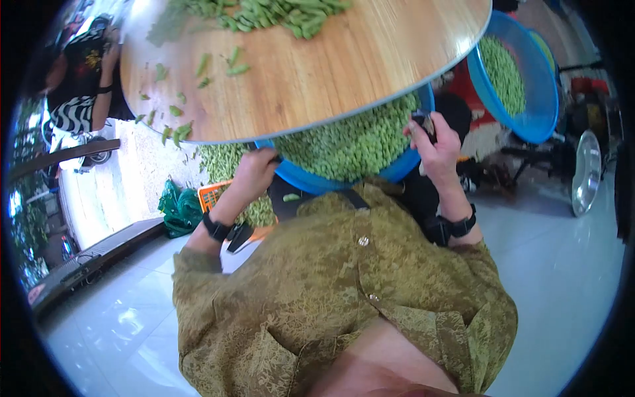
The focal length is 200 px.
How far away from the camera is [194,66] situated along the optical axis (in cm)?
28.9

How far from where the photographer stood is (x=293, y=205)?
519mm

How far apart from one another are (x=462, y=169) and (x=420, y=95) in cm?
71.9

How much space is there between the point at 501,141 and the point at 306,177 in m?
1.207

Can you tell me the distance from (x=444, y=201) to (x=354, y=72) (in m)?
0.256

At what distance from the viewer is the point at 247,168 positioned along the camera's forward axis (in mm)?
324

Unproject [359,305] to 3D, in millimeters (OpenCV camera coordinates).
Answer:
(34, 100, 157)

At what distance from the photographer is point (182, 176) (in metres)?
1.245

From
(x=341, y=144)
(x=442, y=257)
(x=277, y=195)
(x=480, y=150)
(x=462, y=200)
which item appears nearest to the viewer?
(x=442, y=257)

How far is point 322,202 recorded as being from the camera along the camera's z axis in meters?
0.407

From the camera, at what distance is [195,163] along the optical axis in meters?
1.193

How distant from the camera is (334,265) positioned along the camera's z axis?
0.679 feet

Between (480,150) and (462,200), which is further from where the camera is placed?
(480,150)

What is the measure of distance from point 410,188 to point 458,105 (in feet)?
0.909

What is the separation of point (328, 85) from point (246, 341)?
33.8cm

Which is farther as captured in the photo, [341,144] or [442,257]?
[341,144]

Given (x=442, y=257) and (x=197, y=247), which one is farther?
(x=197, y=247)

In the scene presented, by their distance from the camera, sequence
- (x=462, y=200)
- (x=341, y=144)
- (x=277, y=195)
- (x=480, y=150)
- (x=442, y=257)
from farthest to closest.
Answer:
(x=480, y=150) > (x=277, y=195) > (x=341, y=144) > (x=462, y=200) > (x=442, y=257)

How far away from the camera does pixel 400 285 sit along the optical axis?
177mm

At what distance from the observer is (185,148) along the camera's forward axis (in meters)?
1.173

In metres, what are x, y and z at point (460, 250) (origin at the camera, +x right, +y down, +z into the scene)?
(0.257, 0.109, 0.299)

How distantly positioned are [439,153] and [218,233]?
379mm

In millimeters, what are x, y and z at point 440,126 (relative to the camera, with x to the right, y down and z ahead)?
(165, -90, 234)
